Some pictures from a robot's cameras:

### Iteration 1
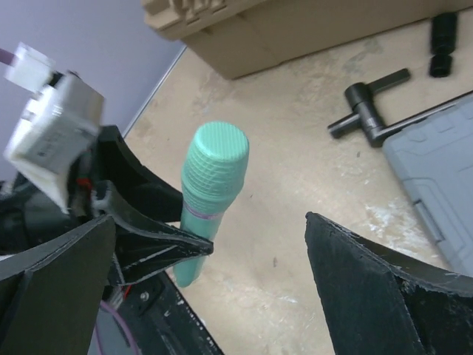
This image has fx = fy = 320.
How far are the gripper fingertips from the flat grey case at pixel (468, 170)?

It's 29 cm.


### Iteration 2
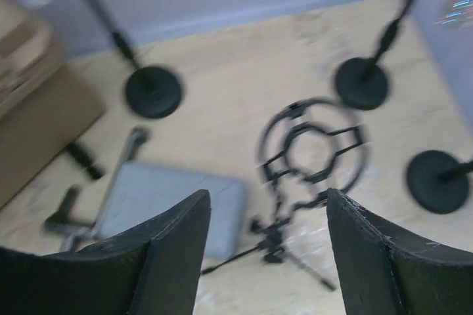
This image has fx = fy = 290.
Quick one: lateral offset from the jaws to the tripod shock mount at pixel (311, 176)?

4 cm right, approximately.


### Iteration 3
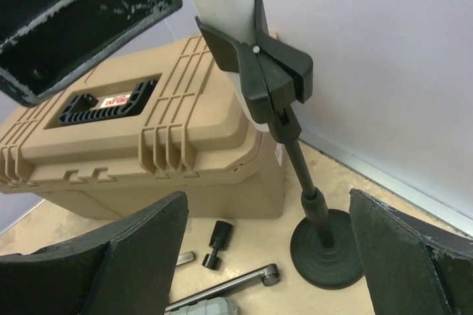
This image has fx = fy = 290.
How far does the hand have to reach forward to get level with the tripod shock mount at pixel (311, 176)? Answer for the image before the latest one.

8 cm ahead.

